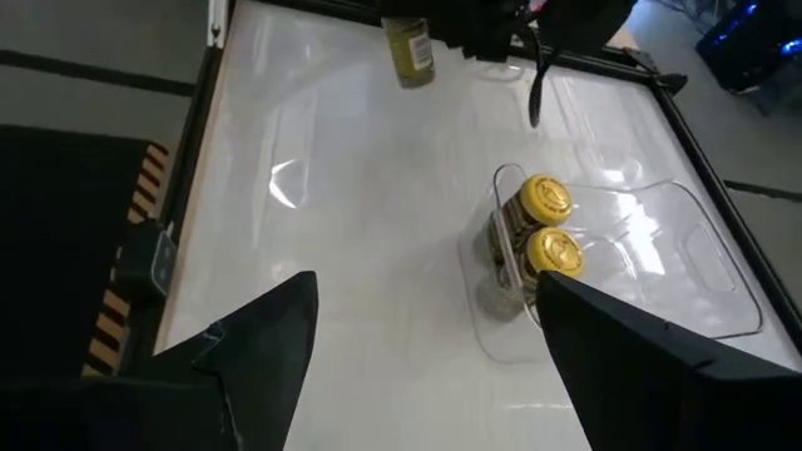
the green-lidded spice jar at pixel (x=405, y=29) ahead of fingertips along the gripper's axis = 35 cm.
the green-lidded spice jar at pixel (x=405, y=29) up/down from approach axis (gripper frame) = Up: 10 cm.
